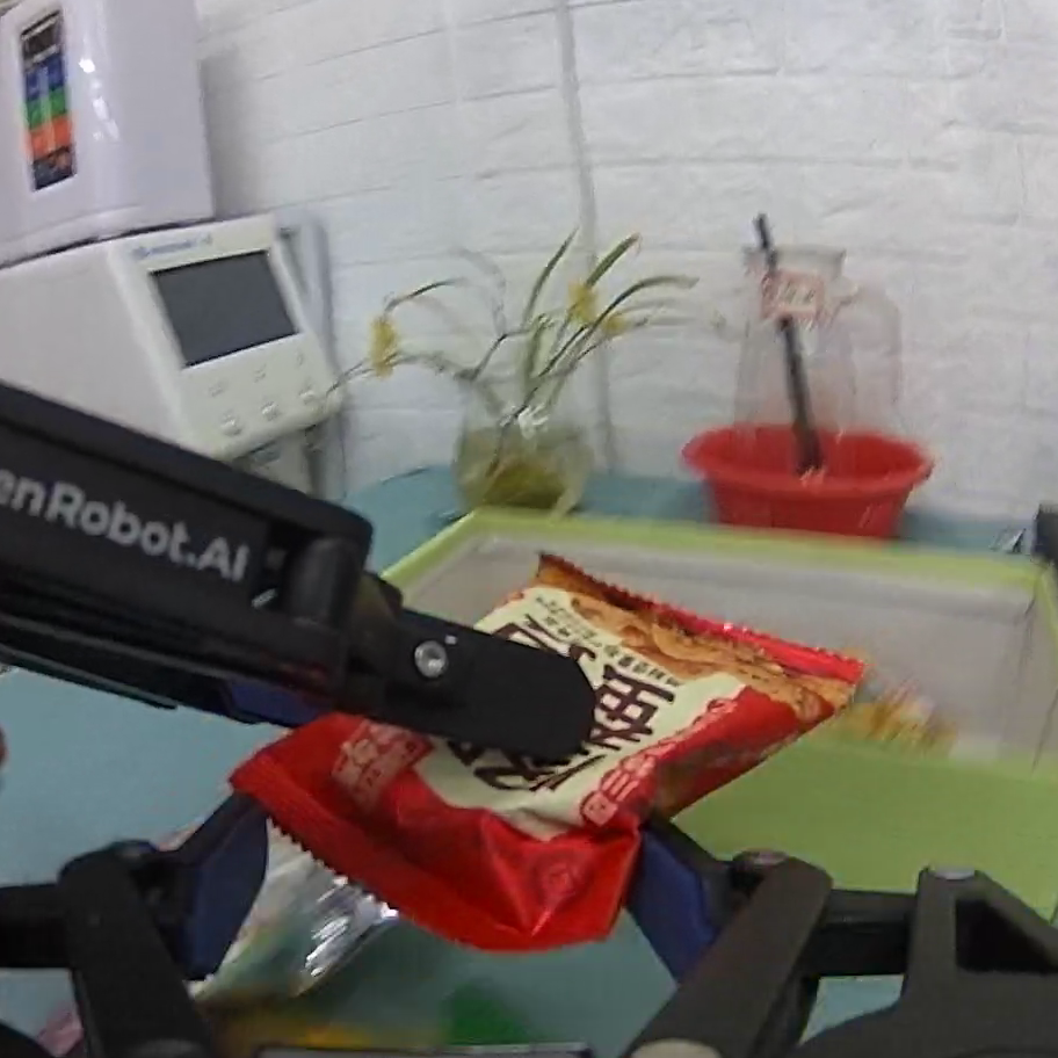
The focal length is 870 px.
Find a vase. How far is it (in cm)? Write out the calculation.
Position in the image: (524, 456)
Edge pixels: (457, 445), (592, 456)
Size in the image = √((592 - 457)² + (456 - 445)²) = 135 px
Physical size ≈ 10.8 cm
Distance from the camera = focal length × physical size / size in the image = 870 × 10.8 / 135 = 69.6 cm
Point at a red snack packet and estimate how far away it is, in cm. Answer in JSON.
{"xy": [492, 848], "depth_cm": 12.5}
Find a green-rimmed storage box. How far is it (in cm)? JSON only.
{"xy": [976, 629], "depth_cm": 32.2}
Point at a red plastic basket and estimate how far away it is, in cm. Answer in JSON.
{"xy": [827, 504], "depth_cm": 51.8}
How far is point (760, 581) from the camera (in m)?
0.369
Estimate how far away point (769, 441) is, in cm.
61.0
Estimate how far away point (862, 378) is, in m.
0.557
